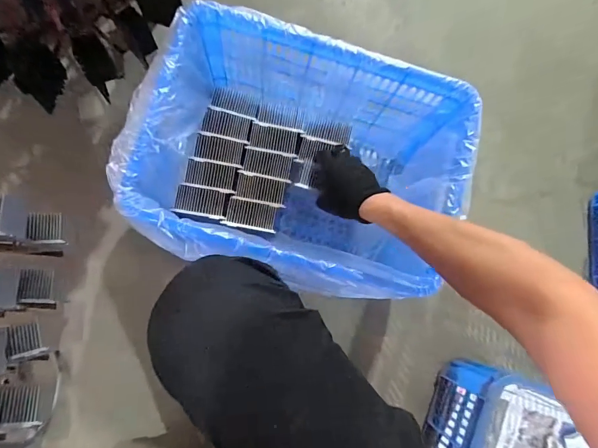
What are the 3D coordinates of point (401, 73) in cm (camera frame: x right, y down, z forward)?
(16.1, -24.0, 58.3)

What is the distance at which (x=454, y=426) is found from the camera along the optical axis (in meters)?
0.672

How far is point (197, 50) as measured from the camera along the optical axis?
583mm

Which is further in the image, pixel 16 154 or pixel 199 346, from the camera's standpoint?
pixel 16 154

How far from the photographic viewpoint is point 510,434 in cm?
76.3

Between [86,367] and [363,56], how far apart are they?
2.532 feet

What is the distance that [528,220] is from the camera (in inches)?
33.91

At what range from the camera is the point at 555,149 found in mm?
887

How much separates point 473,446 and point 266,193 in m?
0.587

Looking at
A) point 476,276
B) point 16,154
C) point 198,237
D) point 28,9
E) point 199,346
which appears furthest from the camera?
point 16,154

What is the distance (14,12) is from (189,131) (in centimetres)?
36.0

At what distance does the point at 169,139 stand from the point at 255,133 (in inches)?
8.45

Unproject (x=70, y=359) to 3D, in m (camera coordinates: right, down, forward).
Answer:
(-0.453, 0.268, 0.687)

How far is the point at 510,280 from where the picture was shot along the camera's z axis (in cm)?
35.3

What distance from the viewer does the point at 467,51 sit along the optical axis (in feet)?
2.900

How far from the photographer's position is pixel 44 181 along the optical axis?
739 mm

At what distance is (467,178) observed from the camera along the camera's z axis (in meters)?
0.551

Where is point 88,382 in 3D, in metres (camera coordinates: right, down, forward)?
(-0.422, 0.317, 0.696)

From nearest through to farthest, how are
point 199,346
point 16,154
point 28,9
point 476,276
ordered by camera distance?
point 199,346
point 476,276
point 28,9
point 16,154

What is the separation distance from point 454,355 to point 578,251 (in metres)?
0.376

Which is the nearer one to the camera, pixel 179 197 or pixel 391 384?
pixel 179 197

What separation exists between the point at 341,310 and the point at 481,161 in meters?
0.520

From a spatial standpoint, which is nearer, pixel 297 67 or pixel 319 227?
pixel 297 67
